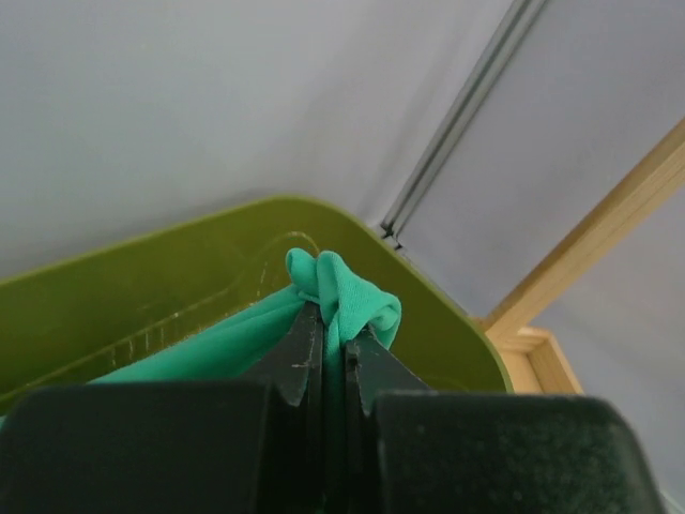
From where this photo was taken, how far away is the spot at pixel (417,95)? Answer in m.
0.512 metres

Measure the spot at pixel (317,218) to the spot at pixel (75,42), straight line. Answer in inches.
9.3 inches

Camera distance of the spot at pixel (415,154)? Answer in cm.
64.0 centimetres

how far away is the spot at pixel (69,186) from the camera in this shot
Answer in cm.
25.8 centimetres

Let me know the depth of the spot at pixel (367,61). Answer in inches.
15.4 inches

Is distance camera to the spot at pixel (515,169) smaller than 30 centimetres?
No

